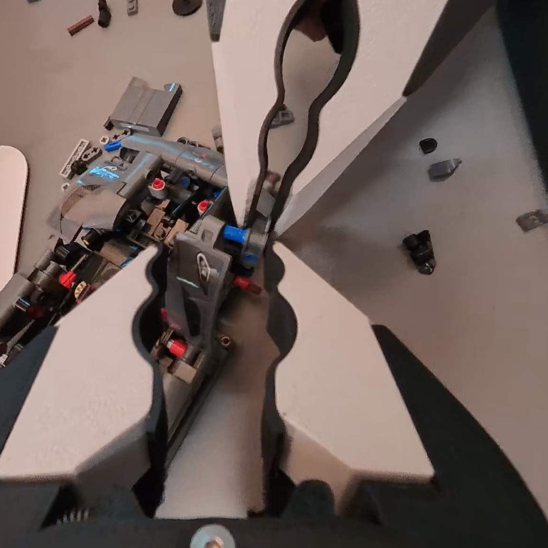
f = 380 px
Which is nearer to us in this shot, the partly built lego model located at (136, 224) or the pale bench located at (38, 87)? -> The partly built lego model
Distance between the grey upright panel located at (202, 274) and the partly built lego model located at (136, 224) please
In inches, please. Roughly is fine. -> 3 inches
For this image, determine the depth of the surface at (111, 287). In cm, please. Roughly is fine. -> 10 centimetres
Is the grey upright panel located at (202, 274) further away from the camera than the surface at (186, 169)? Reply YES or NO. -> NO
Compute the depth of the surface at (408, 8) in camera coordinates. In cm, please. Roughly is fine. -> 12 centimetres
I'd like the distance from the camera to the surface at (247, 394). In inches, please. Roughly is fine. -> 8 inches
